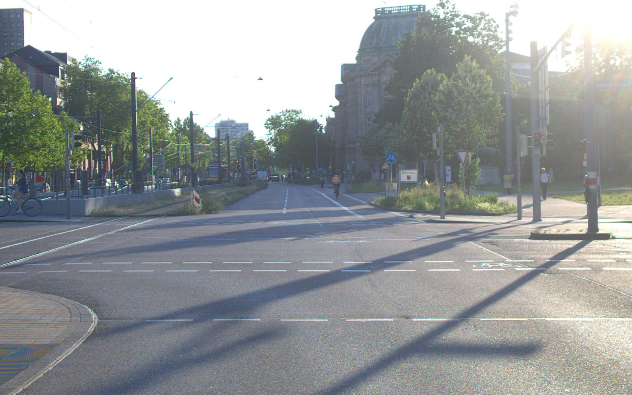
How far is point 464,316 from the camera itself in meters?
12.4

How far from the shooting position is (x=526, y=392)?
8121 millimetres

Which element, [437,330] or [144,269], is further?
[144,269]

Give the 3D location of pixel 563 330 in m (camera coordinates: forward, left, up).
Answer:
(11.51, -2.54, -1.39)

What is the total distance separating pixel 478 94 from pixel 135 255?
117 ft

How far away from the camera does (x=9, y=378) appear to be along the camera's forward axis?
8603mm

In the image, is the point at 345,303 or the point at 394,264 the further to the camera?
the point at 394,264

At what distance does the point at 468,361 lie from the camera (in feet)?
30.9

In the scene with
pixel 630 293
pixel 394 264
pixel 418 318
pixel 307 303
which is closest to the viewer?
pixel 418 318

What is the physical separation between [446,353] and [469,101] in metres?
46.0

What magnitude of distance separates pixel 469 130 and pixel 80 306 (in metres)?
43.6

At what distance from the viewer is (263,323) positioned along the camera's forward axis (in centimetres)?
1183

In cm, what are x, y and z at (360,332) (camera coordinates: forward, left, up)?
(1113, -46, -136)

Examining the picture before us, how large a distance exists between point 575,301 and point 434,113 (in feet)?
182

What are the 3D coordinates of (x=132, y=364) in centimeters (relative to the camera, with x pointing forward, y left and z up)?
(923, 149, -139)

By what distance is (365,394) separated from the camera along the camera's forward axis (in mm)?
8000

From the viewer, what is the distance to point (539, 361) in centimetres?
940

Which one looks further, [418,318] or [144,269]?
[144,269]

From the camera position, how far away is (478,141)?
55607 millimetres

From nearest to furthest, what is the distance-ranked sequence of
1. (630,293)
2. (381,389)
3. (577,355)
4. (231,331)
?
1. (381,389)
2. (577,355)
3. (231,331)
4. (630,293)

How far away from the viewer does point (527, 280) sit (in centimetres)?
1654

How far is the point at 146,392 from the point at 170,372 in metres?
0.75

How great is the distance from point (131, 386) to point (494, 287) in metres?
8.25
